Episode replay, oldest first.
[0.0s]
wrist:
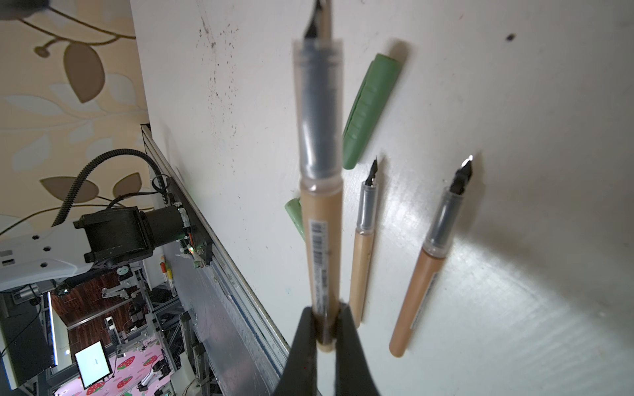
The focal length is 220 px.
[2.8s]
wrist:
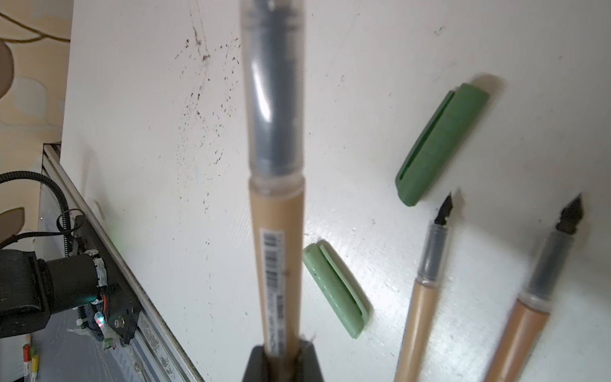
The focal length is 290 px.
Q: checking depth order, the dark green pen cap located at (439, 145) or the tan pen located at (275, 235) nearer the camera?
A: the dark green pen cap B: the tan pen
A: B
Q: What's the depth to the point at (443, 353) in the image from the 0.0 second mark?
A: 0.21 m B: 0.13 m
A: B
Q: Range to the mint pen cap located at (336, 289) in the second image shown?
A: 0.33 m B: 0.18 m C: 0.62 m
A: B
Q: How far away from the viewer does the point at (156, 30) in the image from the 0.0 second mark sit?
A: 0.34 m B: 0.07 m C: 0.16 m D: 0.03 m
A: A
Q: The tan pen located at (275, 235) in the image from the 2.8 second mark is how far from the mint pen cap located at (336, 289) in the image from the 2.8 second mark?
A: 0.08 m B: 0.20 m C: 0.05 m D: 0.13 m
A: D
